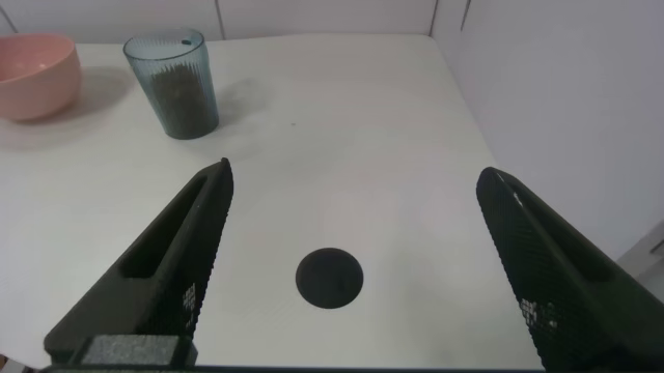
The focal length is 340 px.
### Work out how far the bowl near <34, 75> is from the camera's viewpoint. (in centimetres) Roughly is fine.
Close to 39 cm.

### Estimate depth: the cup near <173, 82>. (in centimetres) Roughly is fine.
Looks like 36 cm.

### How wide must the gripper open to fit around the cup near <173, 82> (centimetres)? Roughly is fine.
roughly 7 cm

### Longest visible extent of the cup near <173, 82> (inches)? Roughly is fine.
Approximately 5 in.

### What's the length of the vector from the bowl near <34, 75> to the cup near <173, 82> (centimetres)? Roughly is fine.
Roughly 18 cm in a straight line.

